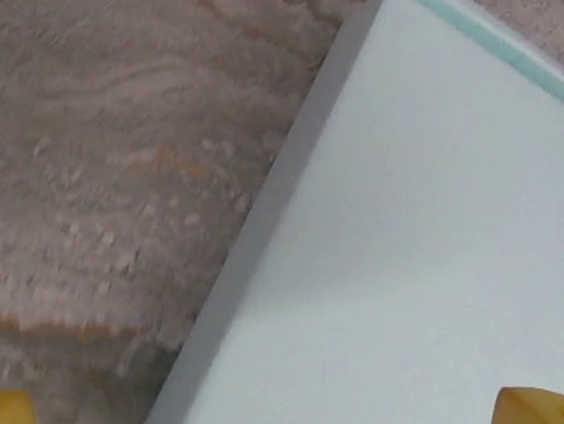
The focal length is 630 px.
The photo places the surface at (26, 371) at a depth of 17 centimetres.
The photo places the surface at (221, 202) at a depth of 19 centimetres.
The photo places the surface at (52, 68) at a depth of 17 centimetres.
